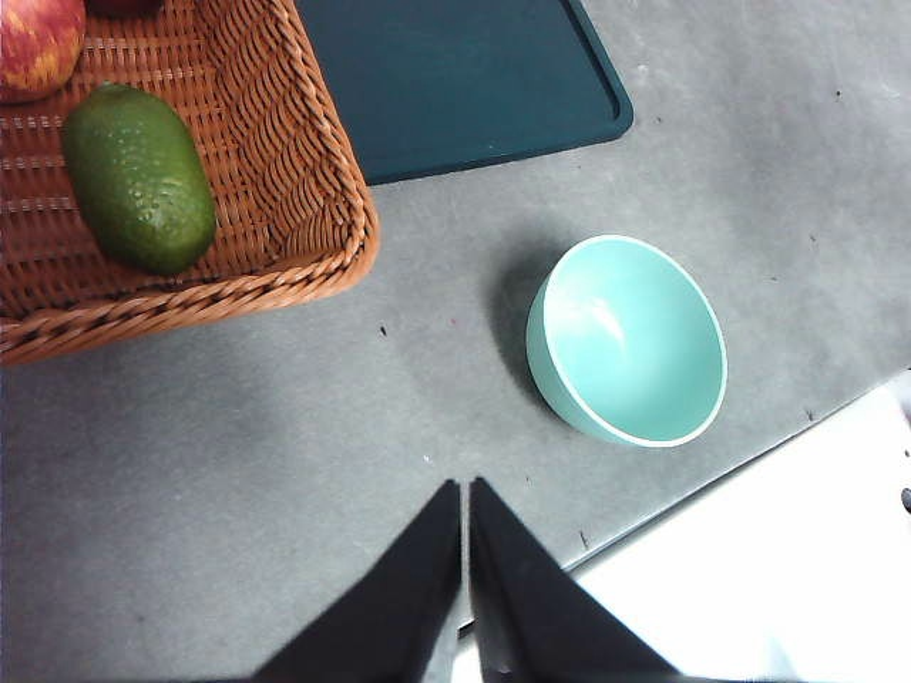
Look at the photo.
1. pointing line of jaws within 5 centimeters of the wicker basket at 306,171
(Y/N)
N
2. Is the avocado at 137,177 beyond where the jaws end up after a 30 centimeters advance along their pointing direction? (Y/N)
N
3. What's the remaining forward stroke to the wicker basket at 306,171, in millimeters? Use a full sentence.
Measured along the approach axis, the fingertips are short of the wicker basket at 306,171 by 214 millimeters.
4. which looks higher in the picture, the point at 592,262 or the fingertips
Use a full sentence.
In the picture, the point at 592,262 appears higher than the fingertips.
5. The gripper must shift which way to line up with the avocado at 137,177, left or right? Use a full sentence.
The lateral correction needed for the avocado at 137,177 is to the left.
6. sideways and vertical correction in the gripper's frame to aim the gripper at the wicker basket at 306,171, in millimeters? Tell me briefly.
Shift 77 millimeters left and 39 millimeters up.
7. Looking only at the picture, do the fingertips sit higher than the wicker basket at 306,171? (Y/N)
N.
